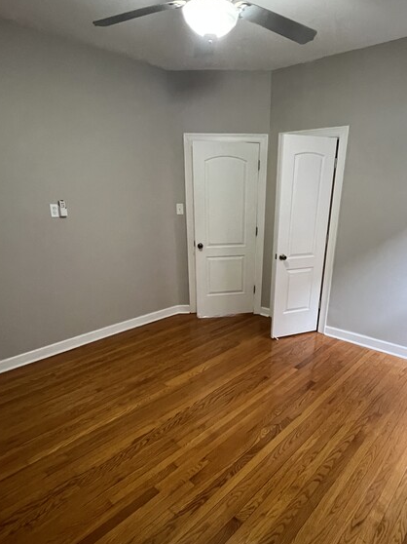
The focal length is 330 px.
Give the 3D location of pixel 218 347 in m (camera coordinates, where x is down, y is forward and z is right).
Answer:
(0.79, 3.29, 0.16)

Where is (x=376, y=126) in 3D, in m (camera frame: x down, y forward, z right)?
(-1.25, 3.04, 1.54)

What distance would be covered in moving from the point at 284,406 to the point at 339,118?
2678 millimetres

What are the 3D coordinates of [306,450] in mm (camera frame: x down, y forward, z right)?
(1110, 1867, 637)

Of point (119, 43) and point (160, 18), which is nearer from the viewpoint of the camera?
point (160, 18)

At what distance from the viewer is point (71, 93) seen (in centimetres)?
319

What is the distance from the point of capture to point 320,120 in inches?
134

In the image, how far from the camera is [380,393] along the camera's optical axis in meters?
2.43

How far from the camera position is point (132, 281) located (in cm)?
382

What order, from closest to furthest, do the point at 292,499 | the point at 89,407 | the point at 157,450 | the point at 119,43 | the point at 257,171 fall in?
the point at 292,499, the point at 157,450, the point at 89,407, the point at 119,43, the point at 257,171

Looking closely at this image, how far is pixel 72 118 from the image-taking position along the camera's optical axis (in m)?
3.21

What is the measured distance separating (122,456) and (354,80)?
356cm

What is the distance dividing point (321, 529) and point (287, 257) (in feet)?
7.83

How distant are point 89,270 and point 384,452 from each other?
9.75 feet

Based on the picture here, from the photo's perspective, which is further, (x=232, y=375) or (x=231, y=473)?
(x=232, y=375)

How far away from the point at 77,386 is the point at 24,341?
773mm

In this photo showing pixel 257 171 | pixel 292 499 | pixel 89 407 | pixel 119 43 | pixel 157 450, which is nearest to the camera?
pixel 292 499

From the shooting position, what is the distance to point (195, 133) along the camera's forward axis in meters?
3.92

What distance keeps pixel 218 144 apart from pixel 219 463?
10.7 ft

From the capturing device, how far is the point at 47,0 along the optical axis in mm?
2508

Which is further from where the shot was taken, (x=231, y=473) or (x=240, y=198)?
(x=240, y=198)

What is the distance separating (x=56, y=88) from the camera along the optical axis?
3.11 m

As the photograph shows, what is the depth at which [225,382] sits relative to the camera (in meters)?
2.64
